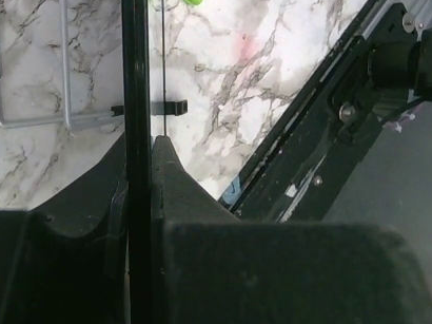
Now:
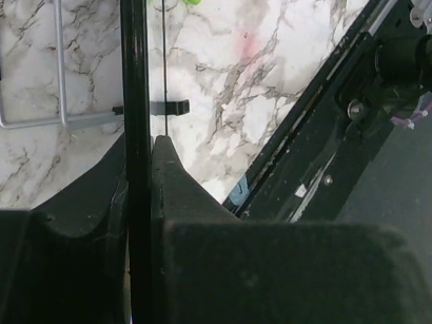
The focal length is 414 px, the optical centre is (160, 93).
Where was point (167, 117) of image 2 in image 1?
[165, 117]
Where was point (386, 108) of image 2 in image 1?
[376, 111]
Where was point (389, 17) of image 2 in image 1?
[382, 21]
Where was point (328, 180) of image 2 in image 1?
[318, 181]
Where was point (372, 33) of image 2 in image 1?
[366, 37]
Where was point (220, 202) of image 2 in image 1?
[217, 201]
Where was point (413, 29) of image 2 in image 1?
[405, 34]
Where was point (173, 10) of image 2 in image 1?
[174, 9]
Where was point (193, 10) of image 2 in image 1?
[194, 10]
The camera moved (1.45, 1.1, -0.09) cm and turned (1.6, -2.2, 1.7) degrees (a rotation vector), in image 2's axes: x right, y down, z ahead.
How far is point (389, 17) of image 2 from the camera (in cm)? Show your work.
Match in image 1: (382, 21)
Lens distortion: small
Without the rotation = (382, 21) rotated by (-1.6, 2.2, -1.7) degrees = (400, 25)
Parallax in x = 400 - 389 = 11 px
Pixels from centre = 400 - 160 = 240 px
Depth = (focal length · move right - pixels from centre · move ahead) / parallax = (414 · 1.45 - 240 · (-0.09)) / 11 = (600.3 - (-21.6)) / 11 = 621.9 / 11 = 56.5 cm
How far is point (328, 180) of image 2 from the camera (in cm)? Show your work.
Match in image 1: (318, 181)
Lens distortion: small
Without the rotation = (318, 181) rotated by (-1.6, 2.2, -1.7) degrees = (340, 190)
Parallax in x = 340 - 328 = 12 px
Pixels from centre = 340 - 160 = 180 px
Depth = (focal length · move right - pixels from centre · move ahead) / parallax = (414 · 1.45 - 180 · (-0.09)) / 12 = (600.3 - (-16.2)) / 12 = 616.5 / 12 = 51.4 cm
